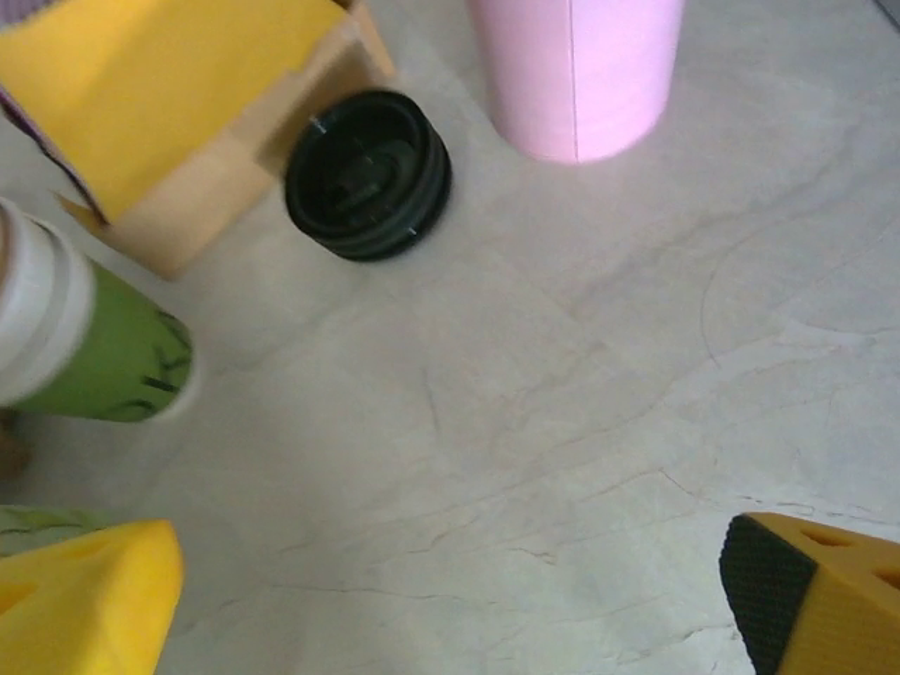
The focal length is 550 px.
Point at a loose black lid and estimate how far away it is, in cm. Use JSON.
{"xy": [369, 175], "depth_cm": 30.7}
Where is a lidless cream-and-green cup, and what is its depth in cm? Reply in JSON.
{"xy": [85, 345], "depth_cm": 23.9}
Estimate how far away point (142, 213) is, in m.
0.308
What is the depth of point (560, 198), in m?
0.306
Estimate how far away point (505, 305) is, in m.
0.294
